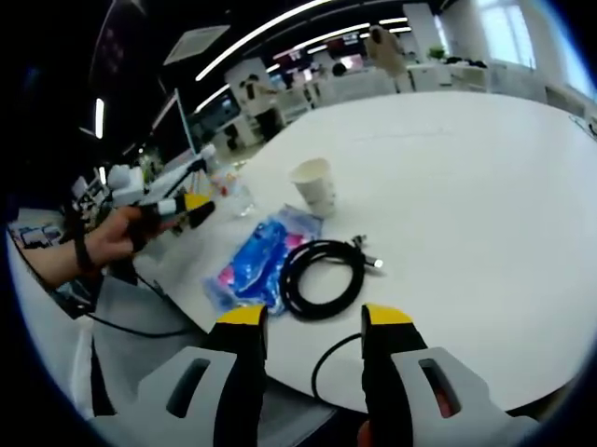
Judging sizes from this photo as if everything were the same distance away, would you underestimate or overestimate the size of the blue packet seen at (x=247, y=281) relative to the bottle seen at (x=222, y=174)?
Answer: overestimate
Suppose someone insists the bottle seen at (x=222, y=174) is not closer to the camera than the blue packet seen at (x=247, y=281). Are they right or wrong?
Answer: right
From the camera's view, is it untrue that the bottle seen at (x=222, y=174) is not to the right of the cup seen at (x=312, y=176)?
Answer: no
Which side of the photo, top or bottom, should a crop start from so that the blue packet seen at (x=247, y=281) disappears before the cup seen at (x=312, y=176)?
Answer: bottom
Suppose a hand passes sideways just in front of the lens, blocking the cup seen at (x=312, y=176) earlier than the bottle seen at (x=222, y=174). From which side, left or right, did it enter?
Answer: right
